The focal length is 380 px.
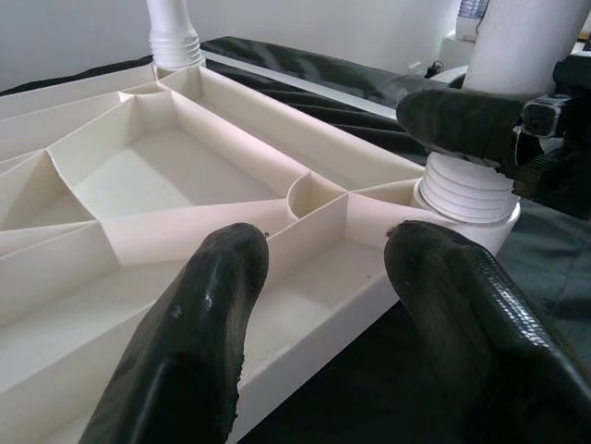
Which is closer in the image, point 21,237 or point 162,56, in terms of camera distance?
point 21,237

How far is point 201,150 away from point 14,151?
12.1 centimetres

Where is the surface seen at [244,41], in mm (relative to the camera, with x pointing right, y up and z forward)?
(-79, 264, 542)

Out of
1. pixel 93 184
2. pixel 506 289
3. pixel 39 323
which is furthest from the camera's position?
pixel 93 184

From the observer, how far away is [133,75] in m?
0.329

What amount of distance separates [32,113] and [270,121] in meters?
0.170

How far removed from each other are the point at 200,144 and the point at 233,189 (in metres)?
0.065

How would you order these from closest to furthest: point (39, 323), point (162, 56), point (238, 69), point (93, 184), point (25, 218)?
point (39, 323) < point (25, 218) < point (93, 184) < point (162, 56) < point (238, 69)

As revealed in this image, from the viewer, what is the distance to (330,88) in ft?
1.343

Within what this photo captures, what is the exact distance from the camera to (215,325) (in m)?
0.061

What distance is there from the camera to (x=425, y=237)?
87 millimetres

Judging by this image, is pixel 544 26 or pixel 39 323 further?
pixel 39 323

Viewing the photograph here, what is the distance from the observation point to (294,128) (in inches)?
11.03

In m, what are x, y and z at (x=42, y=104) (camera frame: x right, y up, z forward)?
(-0.195, 0.091, 0.284)

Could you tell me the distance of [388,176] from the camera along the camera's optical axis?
0.236 metres

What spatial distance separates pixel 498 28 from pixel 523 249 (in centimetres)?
13.4

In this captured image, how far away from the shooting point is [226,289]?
6.8 cm

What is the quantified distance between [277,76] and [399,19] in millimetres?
584

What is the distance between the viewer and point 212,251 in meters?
0.077

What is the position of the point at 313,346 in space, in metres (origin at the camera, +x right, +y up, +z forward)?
(0.006, -0.050, 0.153)

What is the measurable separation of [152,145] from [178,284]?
0.245 m

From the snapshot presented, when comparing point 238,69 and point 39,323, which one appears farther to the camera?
point 238,69

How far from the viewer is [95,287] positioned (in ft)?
0.605
